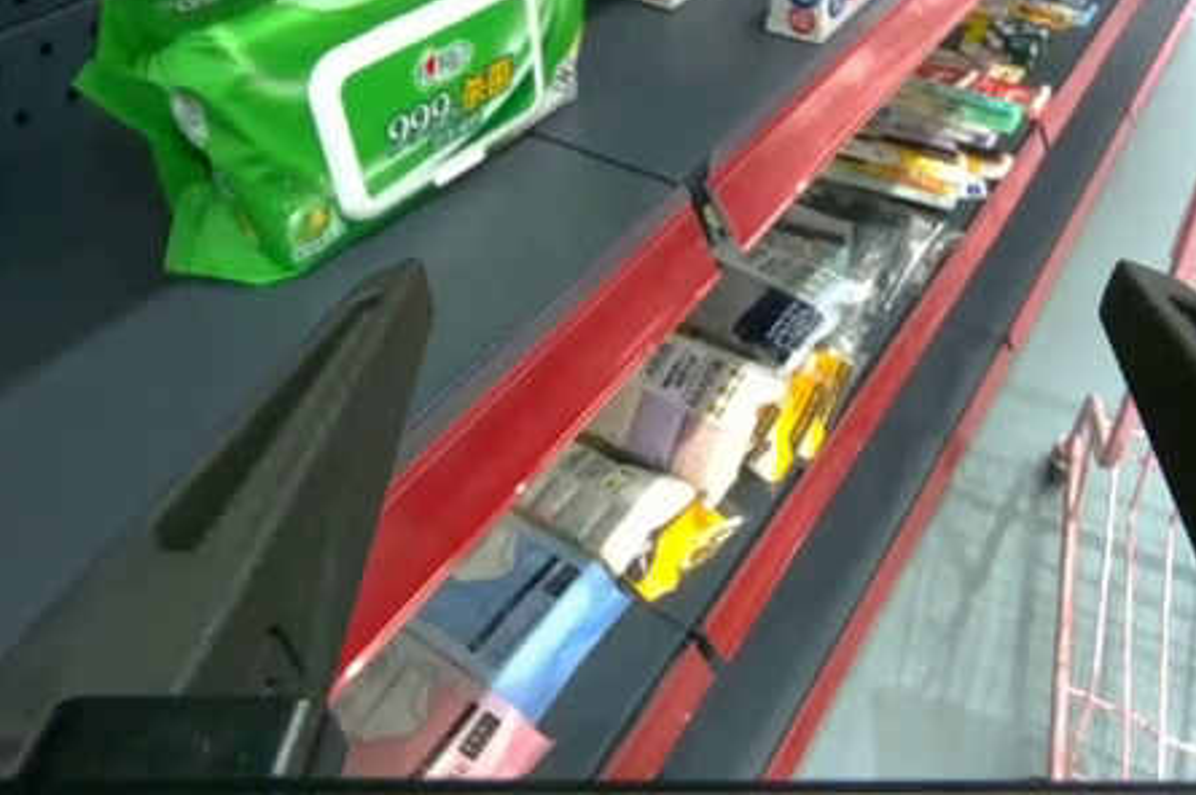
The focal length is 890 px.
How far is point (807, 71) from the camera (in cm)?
44.6
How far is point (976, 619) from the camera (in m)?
1.214
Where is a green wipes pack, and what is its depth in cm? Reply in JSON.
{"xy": [321, 71], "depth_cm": 30.6}
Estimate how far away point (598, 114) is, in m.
0.429
